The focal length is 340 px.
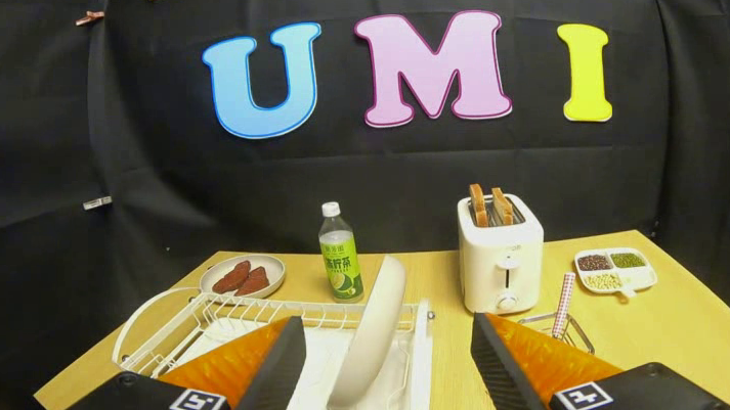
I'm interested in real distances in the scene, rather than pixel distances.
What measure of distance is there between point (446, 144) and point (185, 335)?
2.296ft

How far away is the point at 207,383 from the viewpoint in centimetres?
8.6

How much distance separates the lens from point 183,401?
0.066 m

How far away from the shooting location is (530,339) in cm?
10.7

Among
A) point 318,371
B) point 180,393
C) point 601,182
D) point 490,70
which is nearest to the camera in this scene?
point 180,393

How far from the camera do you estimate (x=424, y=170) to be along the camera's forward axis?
0.759 meters

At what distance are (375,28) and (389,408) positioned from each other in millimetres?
801

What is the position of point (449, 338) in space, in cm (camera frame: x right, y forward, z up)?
(12.1, 44.9, -23.0)

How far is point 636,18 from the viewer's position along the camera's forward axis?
21.47 inches

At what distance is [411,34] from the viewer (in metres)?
0.654

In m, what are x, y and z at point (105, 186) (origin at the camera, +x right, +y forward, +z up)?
(-0.782, 0.783, 0.049)

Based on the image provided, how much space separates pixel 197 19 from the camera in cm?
67.6

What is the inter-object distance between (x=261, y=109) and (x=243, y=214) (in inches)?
12.30

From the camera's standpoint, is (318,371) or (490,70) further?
(490,70)

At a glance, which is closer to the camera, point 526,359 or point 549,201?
point 526,359

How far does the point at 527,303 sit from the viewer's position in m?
0.457

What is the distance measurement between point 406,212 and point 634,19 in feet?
2.972

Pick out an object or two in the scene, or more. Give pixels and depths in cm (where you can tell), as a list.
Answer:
- wire basket [562, 328]
- bottle [340, 254]: 54.3 cm
- dish [274, 272]: 69.7 cm
- small tray [614, 269]: 49.0 cm
- plate [368, 338]
- rack [301, 364]
